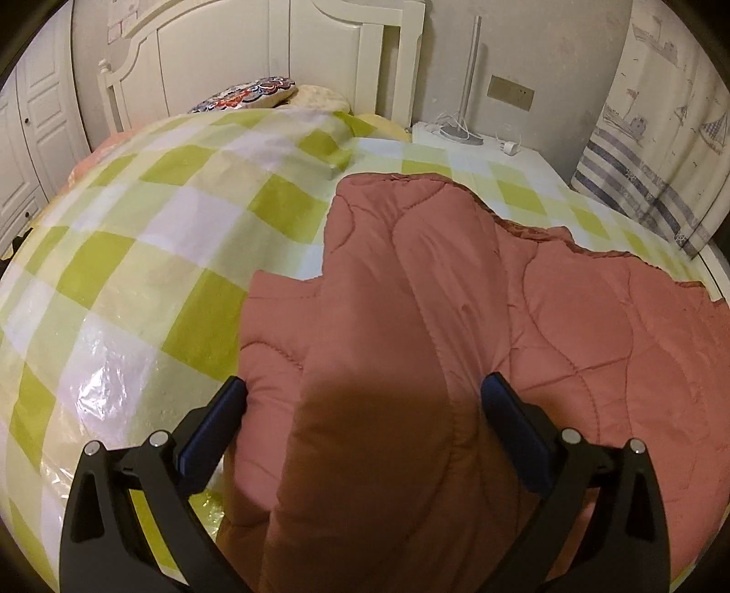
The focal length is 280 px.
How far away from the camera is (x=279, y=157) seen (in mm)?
227

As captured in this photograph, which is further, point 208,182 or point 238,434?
point 208,182

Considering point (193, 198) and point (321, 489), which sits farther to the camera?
point (193, 198)

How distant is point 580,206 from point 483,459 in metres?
0.378

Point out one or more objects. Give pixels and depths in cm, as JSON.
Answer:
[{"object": "dusty-pink quilted padded garment", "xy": [456, 292], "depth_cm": 11.6}]

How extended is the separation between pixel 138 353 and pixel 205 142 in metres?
0.202

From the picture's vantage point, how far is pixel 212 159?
0.193m

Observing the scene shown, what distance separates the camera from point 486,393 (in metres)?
0.097

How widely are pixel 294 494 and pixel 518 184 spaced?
371mm

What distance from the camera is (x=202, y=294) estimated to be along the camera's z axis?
0.466 feet

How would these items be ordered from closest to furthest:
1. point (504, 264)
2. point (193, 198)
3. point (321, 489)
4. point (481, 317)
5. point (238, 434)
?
point (321, 489) < point (238, 434) < point (481, 317) < point (504, 264) < point (193, 198)

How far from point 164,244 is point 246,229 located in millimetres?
58

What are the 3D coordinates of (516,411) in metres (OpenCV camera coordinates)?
(0.051, 0.037, 0.080)

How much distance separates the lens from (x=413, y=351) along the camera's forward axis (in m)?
0.100

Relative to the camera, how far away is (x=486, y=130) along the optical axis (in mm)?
855

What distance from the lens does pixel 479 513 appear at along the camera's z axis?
0.072m

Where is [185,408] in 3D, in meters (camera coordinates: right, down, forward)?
(-0.089, 0.054, 0.113)

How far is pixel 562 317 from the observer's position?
0.118 m
